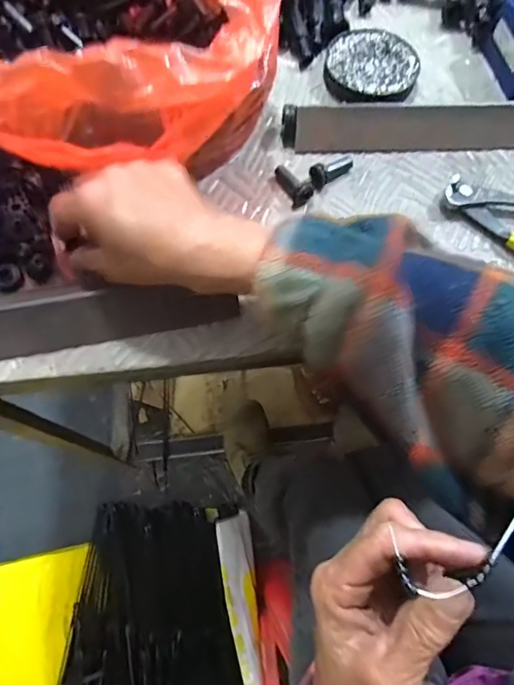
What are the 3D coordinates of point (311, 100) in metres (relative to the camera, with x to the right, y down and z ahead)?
(0.050, -0.222, 0.410)

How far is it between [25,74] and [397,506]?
11.79 inches

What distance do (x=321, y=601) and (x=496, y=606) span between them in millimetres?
319

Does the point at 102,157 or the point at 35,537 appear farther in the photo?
the point at 35,537

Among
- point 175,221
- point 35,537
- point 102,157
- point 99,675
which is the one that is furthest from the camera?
point 35,537

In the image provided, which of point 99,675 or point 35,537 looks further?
point 35,537

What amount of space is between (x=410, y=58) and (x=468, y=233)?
187 mm

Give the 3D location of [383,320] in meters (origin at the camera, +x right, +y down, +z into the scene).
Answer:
(0.065, -0.011, 0.229)

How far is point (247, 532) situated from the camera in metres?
0.923

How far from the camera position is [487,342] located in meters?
0.222

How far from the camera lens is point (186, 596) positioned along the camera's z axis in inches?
36.60

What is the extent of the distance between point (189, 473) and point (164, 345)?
0.797 metres

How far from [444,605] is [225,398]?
83.1 cm

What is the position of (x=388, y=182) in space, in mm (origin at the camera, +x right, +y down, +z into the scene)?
(111, -135, 378)

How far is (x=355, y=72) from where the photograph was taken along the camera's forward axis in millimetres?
411

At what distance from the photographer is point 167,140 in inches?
12.01

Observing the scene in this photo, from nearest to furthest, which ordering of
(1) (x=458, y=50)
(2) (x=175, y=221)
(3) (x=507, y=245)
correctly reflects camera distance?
(2) (x=175, y=221)
(3) (x=507, y=245)
(1) (x=458, y=50)

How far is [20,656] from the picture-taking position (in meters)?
0.896

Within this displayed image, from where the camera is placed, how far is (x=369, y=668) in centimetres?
19.2

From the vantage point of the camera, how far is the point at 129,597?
36.26 inches

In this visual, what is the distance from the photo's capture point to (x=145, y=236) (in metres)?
0.251

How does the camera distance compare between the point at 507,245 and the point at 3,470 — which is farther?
the point at 3,470

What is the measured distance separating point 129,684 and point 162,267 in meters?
0.945
